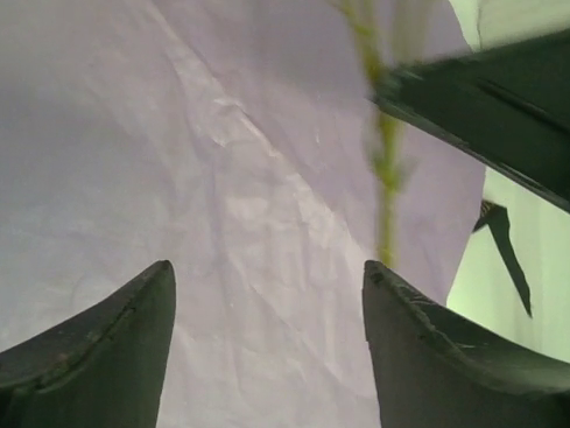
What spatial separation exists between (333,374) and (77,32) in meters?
0.23

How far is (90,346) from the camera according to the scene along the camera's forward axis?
84mm

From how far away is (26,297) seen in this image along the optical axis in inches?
6.95

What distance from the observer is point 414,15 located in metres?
0.40

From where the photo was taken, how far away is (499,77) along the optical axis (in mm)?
177

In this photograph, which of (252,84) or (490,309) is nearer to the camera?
(252,84)

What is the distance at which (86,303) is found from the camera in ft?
0.63

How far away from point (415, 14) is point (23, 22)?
311mm

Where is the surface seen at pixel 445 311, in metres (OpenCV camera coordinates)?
(0.034, 0.020, 0.105)

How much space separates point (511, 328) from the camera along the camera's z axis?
0.51 meters

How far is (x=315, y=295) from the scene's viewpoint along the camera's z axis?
29.1 cm

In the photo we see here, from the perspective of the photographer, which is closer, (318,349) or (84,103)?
(84,103)

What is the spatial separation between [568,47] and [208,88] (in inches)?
5.98

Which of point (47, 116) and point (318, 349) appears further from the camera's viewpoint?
point (318, 349)

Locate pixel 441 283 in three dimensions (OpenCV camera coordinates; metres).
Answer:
(0.123, 0.055, 0.398)

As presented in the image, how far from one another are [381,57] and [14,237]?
0.28m

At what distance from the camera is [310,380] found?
28.6 cm

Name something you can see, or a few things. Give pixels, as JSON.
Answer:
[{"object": "stem", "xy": [385, 165]}]
